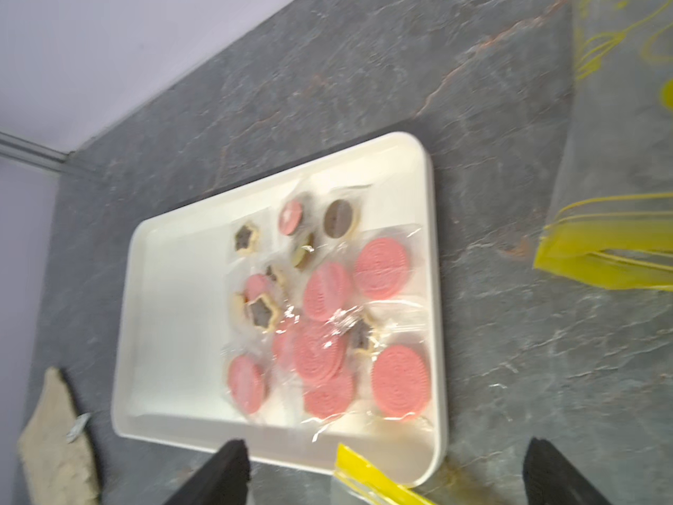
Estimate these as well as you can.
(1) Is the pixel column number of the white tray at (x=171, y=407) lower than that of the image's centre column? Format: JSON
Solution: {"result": "yes"}
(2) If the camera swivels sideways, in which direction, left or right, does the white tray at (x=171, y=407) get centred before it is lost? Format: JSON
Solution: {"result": "left"}
